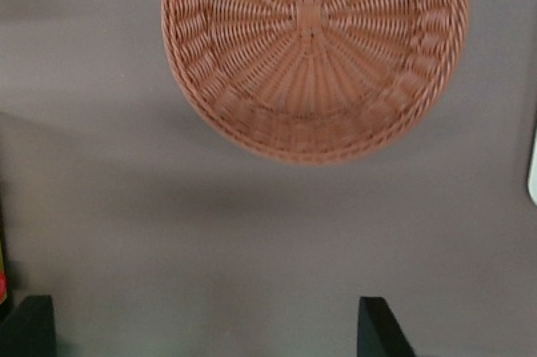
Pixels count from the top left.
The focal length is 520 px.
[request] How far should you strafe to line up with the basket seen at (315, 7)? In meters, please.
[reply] 0.083 to the right
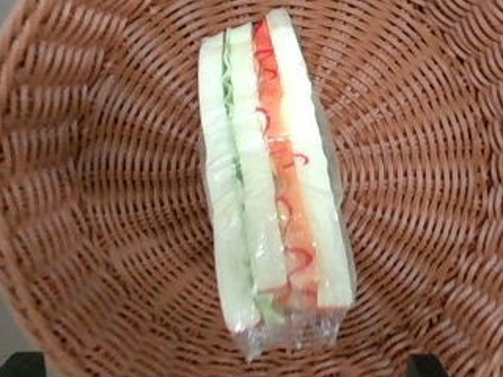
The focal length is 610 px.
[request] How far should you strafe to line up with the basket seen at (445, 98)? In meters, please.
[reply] 0.101 to the right
